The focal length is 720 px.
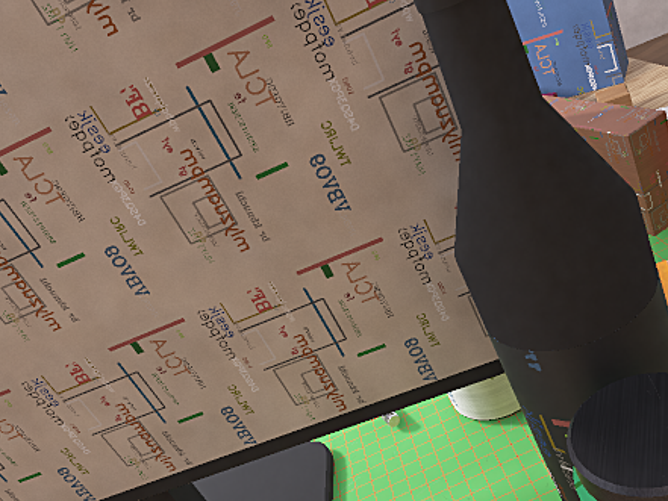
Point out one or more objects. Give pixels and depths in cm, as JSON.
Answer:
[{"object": "bottle", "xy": [536, 217], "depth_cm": 26.2}]

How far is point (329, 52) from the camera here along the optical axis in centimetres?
31.2

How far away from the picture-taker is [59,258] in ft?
1.192

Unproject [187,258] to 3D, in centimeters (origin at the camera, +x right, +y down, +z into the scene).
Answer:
(-7.3, 0.4, 36.2)

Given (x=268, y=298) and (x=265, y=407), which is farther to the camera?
(x=265, y=407)

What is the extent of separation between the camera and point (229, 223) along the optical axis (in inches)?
13.86

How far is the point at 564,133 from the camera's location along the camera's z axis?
0.265 m

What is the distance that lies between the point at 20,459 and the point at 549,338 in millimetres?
323

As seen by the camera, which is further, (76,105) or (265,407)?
(265,407)

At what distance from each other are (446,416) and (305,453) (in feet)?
0.351

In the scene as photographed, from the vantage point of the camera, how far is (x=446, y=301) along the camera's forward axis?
370 mm

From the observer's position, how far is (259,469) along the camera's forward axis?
52.9 cm

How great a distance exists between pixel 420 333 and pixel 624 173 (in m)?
0.272

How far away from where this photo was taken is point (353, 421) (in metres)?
0.411

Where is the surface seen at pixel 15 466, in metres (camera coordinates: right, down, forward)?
(-0.191, 0.130, 0.432)

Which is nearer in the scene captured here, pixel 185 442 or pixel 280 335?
pixel 280 335

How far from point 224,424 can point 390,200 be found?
16.8 centimetres

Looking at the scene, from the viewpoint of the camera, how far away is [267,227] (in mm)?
353
